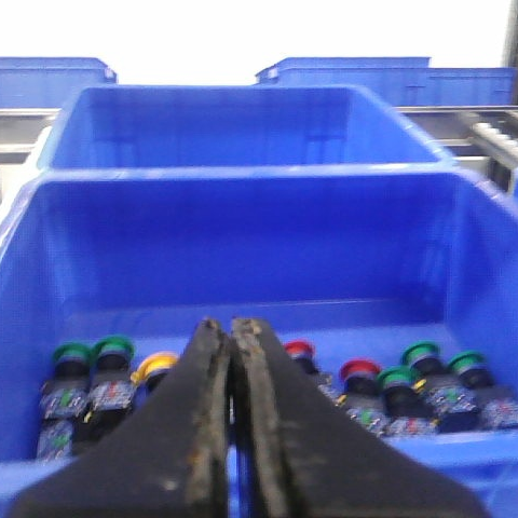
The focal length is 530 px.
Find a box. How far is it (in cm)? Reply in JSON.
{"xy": [131, 128], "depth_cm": 77.2}
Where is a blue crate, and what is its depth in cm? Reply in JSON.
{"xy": [365, 261], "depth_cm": 55.9}
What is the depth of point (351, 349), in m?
0.520
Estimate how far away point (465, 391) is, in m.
0.441
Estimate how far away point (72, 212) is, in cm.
48.9
